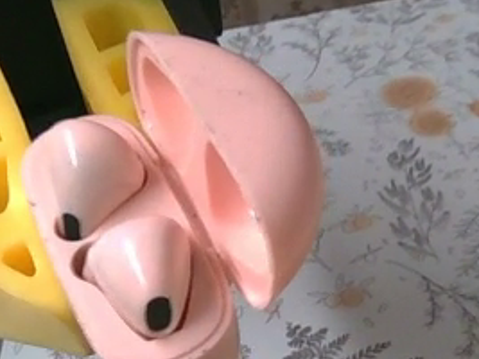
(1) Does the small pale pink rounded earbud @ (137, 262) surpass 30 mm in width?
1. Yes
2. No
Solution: 2
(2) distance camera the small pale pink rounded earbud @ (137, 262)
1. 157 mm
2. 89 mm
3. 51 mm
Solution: 2
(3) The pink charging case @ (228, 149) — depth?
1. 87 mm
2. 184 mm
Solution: 1
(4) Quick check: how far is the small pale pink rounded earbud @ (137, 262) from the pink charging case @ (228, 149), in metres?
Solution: 0.018 m
